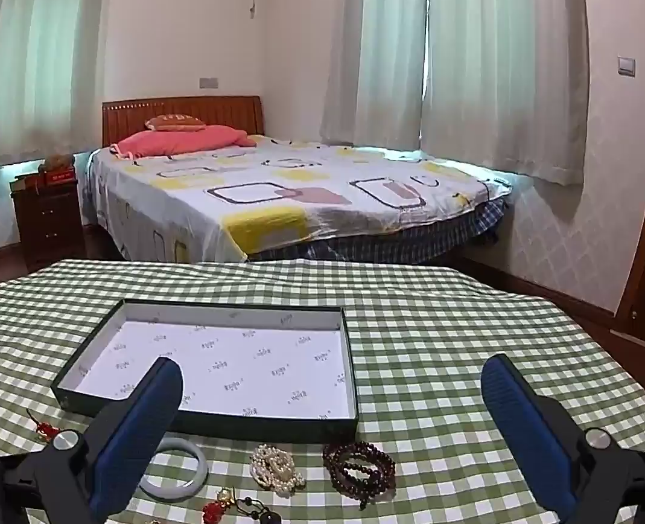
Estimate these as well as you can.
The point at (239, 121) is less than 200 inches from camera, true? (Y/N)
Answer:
Y
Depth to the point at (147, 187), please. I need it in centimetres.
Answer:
About 113.8 centimetres
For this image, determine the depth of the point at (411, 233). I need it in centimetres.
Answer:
About 117.5 centimetres
